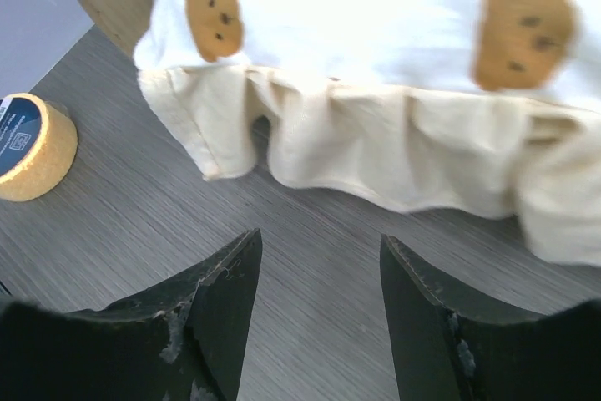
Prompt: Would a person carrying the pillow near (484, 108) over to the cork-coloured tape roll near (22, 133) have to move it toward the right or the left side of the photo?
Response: left

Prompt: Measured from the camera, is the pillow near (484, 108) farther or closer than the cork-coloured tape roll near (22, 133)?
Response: closer

